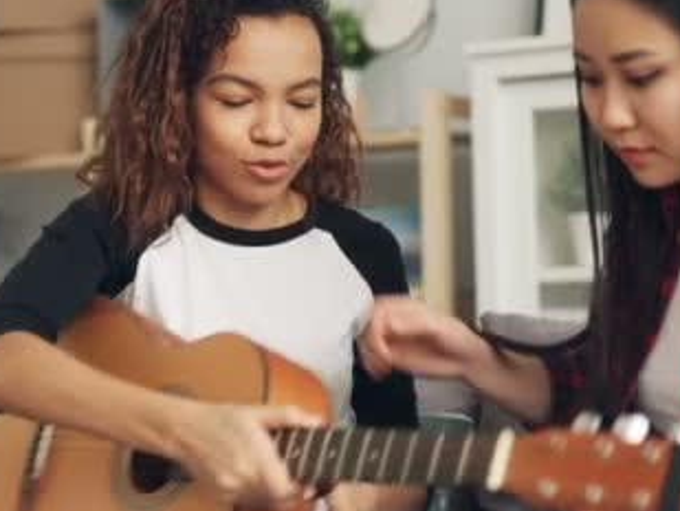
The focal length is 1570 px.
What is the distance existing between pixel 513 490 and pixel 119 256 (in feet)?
1.88

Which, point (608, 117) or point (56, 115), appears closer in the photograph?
point (608, 117)

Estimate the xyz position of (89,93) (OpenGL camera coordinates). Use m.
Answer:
(-0.48, 0.31, -3.00)

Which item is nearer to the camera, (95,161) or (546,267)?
(95,161)

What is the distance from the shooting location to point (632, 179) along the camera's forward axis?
1353 mm

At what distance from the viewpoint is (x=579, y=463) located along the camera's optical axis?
1028 millimetres

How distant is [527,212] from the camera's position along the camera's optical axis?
2.42m

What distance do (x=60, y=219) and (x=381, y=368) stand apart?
0.34 m

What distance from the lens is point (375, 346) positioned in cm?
139

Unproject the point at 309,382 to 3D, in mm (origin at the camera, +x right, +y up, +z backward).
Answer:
(-26, -106, -1312)

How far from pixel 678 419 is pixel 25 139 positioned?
194 centimetres

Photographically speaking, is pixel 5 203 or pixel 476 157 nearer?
pixel 476 157

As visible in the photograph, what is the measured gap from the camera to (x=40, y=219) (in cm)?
340

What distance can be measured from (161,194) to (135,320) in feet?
0.40

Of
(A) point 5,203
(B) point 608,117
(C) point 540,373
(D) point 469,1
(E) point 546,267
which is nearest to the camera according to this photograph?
(B) point 608,117

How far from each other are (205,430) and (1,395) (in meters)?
0.23

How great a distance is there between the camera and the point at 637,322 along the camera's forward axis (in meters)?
1.33

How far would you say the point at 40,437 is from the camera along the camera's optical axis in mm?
1569

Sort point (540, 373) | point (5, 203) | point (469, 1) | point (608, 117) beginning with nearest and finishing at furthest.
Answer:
1. point (608, 117)
2. point (540, 373)
3. point (469, 1)
4. point (5, 203)

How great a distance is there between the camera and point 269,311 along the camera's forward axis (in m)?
1.48

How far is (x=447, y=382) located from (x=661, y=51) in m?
0.72

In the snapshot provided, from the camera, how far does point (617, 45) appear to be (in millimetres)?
1189

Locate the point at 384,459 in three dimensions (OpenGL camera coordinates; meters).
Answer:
(0.03, -0.15, -1.15)
